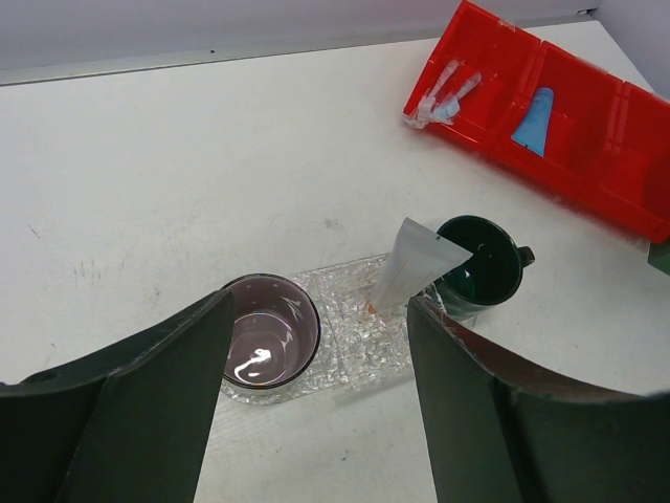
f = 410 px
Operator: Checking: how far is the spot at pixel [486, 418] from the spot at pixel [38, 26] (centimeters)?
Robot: ~59.7 cm
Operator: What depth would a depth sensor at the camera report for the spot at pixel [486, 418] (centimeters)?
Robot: ~7.3 cm
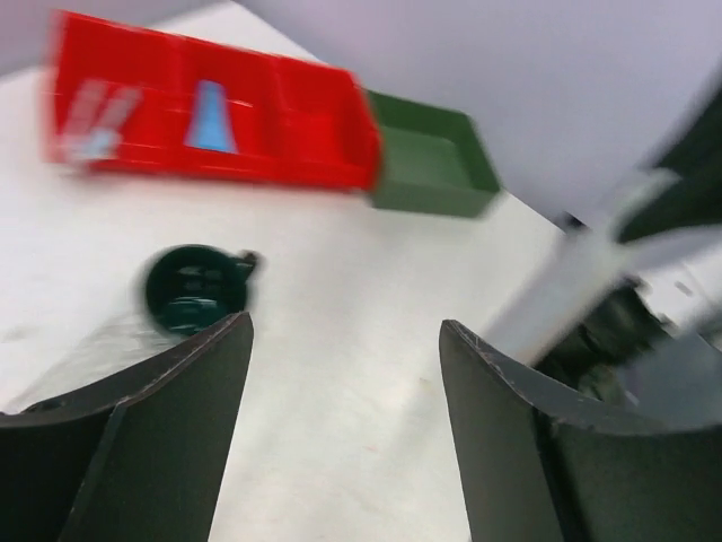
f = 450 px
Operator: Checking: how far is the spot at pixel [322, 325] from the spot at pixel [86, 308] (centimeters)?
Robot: ~22.6 cm
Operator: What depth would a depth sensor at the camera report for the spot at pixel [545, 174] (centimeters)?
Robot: ~74.6 cm
